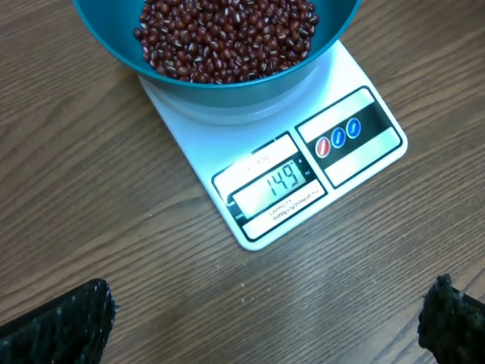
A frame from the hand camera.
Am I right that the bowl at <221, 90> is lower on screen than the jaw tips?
No.
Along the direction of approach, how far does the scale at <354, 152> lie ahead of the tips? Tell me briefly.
That'd be 16.3 centimetres.
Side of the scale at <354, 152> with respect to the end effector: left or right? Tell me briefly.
Right, as far as I can tell.
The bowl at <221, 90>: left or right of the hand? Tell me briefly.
Left, as far as I can tell.
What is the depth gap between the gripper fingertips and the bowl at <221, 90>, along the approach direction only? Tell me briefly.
Something like 10.2 centimetres.
